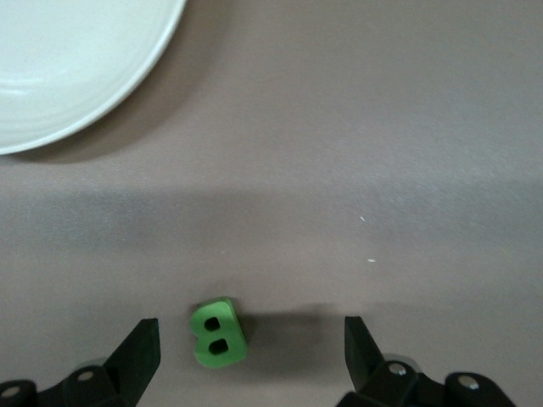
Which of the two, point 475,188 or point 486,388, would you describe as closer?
point 486,388

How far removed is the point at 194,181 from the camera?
0.556ft

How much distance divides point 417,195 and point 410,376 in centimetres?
9.3

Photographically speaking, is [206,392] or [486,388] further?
[206,392]

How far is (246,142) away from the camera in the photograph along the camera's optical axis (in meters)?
0.168

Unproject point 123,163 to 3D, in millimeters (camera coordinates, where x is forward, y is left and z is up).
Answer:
(170, 78, 22)

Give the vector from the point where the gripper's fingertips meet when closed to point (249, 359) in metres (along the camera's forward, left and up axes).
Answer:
(0.006, 0.002, -0.020)

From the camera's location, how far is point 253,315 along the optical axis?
0.169m

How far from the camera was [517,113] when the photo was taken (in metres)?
0.165

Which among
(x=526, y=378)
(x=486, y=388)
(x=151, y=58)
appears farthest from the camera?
(x=526, y=378)

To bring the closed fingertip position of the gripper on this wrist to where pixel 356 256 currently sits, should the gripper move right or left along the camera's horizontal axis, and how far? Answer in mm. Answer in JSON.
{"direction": "right", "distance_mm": 53}

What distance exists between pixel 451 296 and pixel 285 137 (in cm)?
11.8

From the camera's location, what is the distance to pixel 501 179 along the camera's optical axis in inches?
6.52

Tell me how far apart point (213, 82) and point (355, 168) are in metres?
0.085

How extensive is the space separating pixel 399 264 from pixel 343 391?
7.2 centimetres

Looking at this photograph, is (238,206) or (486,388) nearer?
(486,388)

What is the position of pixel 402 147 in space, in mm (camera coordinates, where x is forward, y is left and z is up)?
(167, -66, 29)

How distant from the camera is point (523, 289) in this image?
16.6cm

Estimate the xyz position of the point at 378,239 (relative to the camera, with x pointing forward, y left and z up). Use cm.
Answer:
(16.7, -5.4, -1.8)

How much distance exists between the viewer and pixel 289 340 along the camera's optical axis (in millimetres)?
169

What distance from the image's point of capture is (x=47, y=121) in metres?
0.158

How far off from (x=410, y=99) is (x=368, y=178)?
1.79 inches

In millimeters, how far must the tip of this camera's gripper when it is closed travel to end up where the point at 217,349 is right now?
22

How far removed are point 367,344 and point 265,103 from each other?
12.1 cm

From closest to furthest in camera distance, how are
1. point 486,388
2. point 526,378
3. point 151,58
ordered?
point 486,388, point 151,58, point 526,378

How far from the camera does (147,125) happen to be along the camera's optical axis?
17.0 centimetres

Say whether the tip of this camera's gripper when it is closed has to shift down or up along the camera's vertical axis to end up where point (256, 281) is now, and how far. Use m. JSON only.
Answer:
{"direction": "up", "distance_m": 0.020}
